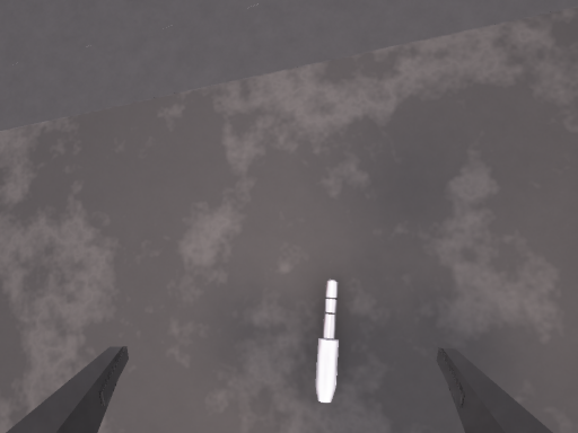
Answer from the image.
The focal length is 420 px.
Distance of the plug at [327, 346] from the lens? Roughly is fine. I'd say 8 inches.
Report the depth value at pixel [444, 193]. Roughly is fine. The depth is 9 inches.
I'd like the distance from the camera to pixel [377, 233]. Roughly is fine. About 9 inches.
How far does pixel [84, 80] lie from the point of view of this shot? Roughly is fine. I'd say 54 inches.
Tell me which of pixel [262, 103] and pixel [548, 165] sits nearer to the lens. The closer one is pixel [548, 165].
Pixel [139, 401] — depth? Roughly is fine. Around 9 inches.
What's the camera's distance to pixel [392, 82]? Roughly is fine. I'd say 9 inches.
